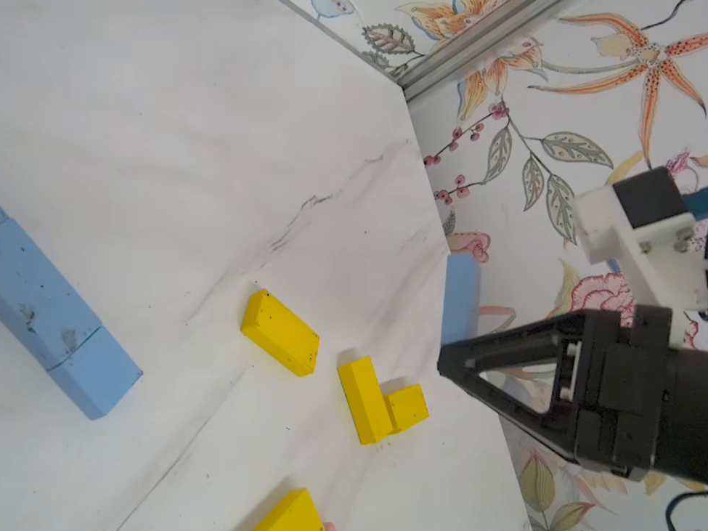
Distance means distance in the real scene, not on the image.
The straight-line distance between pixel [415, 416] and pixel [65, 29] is 372 mm.
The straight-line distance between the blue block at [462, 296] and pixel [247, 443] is 157 mm.
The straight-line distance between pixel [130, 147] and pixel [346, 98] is 324 mm.
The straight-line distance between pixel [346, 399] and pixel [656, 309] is 223 mm.
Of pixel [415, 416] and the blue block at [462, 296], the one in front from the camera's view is the blue block at [462, 296].
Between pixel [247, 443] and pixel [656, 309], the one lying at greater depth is pixel [247, 443].
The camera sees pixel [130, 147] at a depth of 291 mm.
